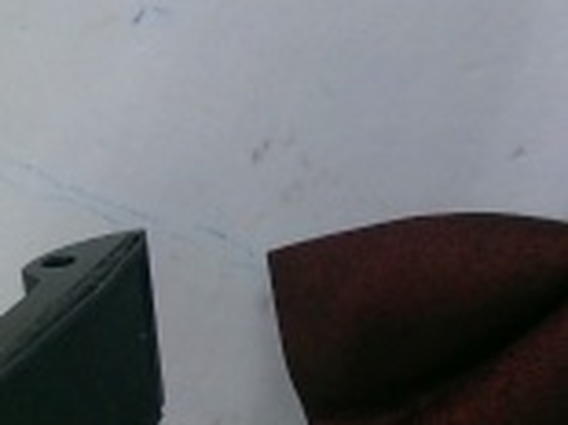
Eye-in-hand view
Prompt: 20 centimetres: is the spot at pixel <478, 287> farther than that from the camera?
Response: No

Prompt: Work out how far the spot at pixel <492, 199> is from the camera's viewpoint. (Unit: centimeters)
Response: I'd estimate 12.8 centimetres.

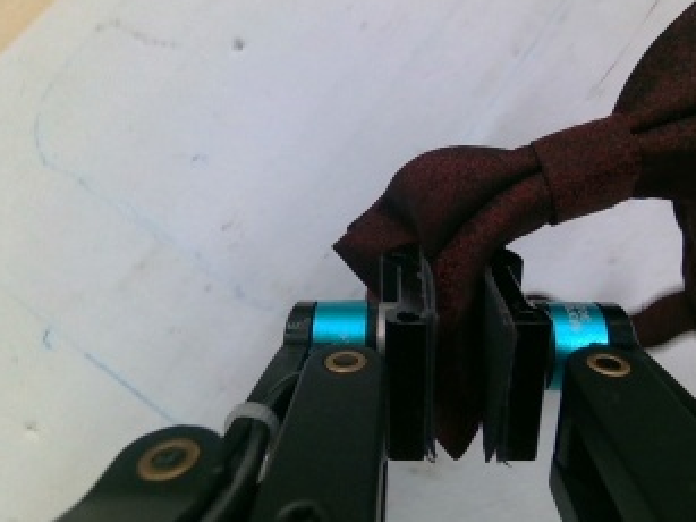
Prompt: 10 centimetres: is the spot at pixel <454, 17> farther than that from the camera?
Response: Yes

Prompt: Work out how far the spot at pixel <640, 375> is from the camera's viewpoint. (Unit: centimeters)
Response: I'd estimate 6.3 centimetres.

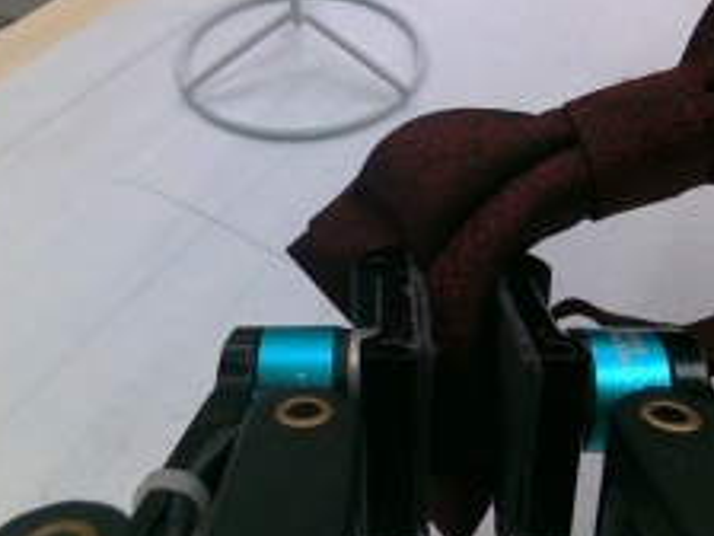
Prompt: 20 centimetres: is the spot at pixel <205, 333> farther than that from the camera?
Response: Yes

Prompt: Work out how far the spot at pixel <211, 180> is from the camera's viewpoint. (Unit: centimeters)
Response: I'd estimate 32.9 centimetres.

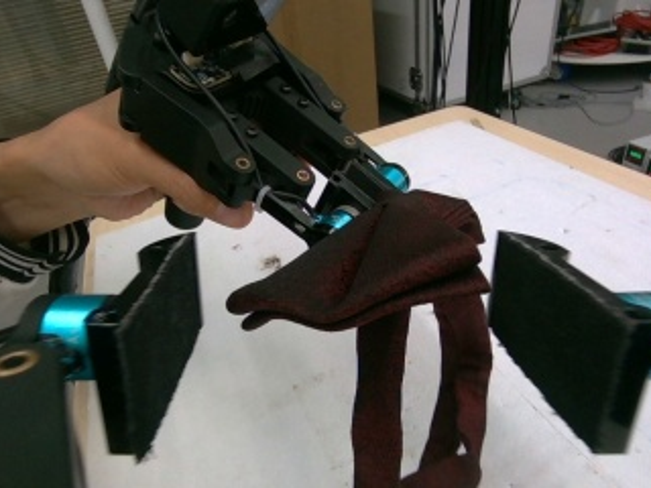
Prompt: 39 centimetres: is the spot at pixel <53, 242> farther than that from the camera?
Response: No

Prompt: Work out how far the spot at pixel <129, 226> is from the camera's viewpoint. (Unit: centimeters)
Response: I'd estimate 51.3 centimetres.

